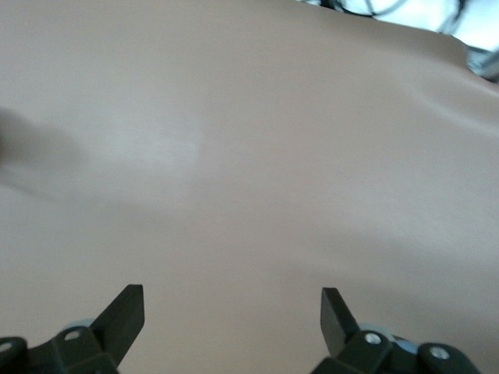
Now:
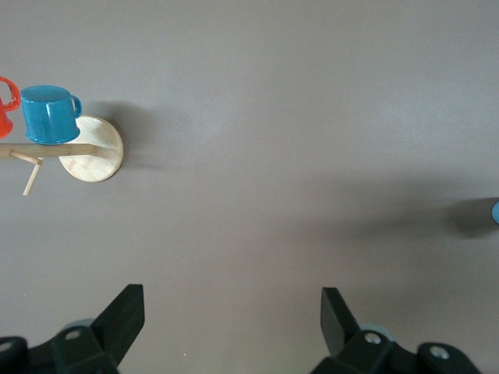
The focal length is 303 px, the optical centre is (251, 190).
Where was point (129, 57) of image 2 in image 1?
[31, 65]
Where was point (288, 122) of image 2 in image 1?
[178, 181]
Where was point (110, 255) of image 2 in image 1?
out of view
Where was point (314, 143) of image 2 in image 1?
[200, 212]
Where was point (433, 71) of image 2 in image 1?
[350, 169]
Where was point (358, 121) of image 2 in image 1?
[255, 201]
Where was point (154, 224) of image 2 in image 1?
[1, 252]
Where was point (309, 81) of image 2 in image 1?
[211, 143]
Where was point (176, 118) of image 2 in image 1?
[60, 143]
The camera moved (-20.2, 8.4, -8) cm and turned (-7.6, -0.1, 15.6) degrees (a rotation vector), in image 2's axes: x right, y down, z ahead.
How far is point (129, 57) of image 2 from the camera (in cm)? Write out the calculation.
In image 1: (31, 65)
Lens distortion: small
Corrected for the turn = (31, 65) rotated by (7.6, 0.1, -15.6) degrees = (-12, 85)
Shift in x = -12 − 129 = -141 px
Pixels from centre = -12 − 251 = -263 px
Depth = (focal length × move right − pixels from centre × move ahead) ÷ shift = (303 × (-20.2) − (-263) × (-8)) ÷ (-141) = (-6120.6 − 2104) ÷ (-141) = -8224.6 ÷ (-141) = 58.3 cm
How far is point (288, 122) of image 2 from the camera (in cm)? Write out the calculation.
In image 1: (178, 181)
Lens distortion: small
Corrected for the turn = (178, 181) rotated by (7.6, 0.1, -15.6) degrees = (173, 161)
Shift in x = 173 − 288 = -115 px
Pixels from centre = 173 − 251 = -78 px
Depth = (focal length × move right − pixels from centre × move ahead) ÷ shift = (303 × (-20.2) − (-78) × (-8)) ÷ (-115) = (-6120.6 − 624) ÷ (-115) = -6744.6 ÷ (-115) = 58.6 cm
